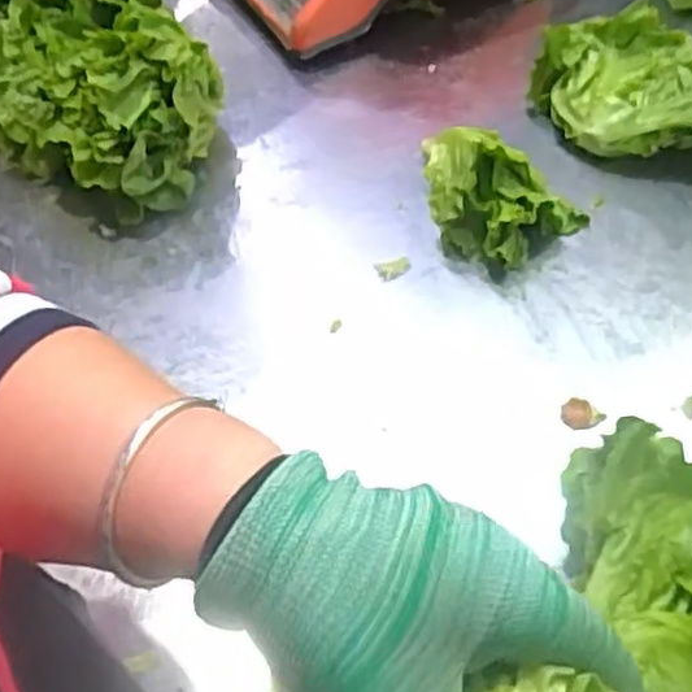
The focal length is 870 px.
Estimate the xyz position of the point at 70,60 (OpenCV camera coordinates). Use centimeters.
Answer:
(-21.2, -22.2, 65.8)

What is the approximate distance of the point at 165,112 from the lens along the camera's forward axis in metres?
0.647

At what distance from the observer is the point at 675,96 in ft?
2.175

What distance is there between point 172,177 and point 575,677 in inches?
19.57

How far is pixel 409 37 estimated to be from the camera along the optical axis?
2.701 ft

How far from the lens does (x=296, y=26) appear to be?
0.776 metres

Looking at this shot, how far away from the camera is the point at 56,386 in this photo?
312 millimetres

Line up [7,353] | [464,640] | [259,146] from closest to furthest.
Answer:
1. [464,640]
2. [7,353]
3. [259,146]

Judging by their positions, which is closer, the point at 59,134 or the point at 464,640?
the point at 464,640

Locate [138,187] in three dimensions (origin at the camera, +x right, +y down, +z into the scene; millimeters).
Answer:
(-155, -121, 649)

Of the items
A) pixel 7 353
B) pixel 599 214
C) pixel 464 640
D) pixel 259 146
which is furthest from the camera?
pixel 259 146

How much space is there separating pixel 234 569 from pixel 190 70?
19.07 inches

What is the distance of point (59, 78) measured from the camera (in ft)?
2.182

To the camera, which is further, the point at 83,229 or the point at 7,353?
the point at 83,229

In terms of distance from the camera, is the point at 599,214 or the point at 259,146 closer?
the point at 599,214

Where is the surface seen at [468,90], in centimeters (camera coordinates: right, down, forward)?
(11.2, -23.7, 77.7)

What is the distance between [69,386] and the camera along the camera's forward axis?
1.024 feet

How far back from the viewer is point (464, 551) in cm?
25.8

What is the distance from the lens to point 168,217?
68.0 centimetres

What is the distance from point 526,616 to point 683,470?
0.226 meters

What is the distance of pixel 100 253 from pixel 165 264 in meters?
0.052

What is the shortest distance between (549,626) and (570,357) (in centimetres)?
35.1

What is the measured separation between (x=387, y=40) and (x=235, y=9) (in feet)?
0.562
